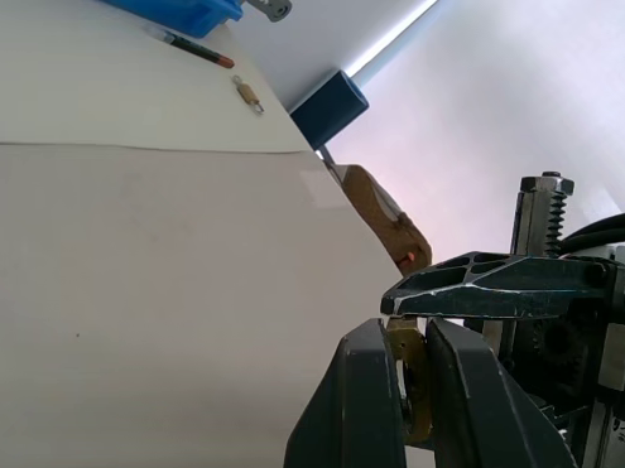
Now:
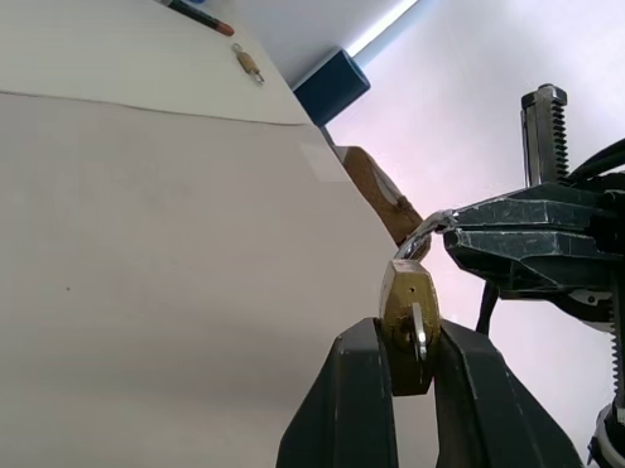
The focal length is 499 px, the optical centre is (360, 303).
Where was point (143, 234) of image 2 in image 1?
[147, 275]
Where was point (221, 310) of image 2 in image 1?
[224, 347]
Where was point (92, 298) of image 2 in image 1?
[100, 344]
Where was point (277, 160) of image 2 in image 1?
[277, 190]
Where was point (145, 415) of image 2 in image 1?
[151, 458]
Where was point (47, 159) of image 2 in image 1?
[55, 208]
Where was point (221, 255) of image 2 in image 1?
[223, 291]
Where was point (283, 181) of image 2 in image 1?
[283, 210]
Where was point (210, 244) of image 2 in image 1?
[212, 280]
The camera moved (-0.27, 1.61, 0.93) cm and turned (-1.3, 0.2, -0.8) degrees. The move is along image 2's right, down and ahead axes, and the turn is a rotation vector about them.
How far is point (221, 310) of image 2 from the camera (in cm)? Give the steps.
Match in image 1: (224, 347)
Lens distortion: small
Corrected for the turn = (224, 347) rotated by (1.3, -0.2, 0.8) degrees = (222, 334)
Disparity in y = 334 − 310 = 24 px
Pixels from centre = 334 − 303 = 31 px
Depth = (focal length × move down − pixels from centre × move ahead) / disparity = (499 × 1.61 − 31 × 0.93) / 24 = (803.39 − 28.83) / 24 = 774.56 / 24 = 32.3 cm
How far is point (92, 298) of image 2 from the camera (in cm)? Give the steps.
Match in image 1: (100, 344)
Lens distortion: small
Corrected for the turn = (100, 344) rotated by (1.3, -0.2, 0.8) degrees = (98, 329)
Disparity in y = 329 − 298 = 31 px
Pixels from centre = 329 − 303 = 26 px
Depth = (focal length × move down − pixels from centre × move ahead) / disparity = (499 × 1.61 − 26 × 0.93) / 31 = (803.39 − 24.18) / 31 = 779.21 / 31 = 25.1 cm
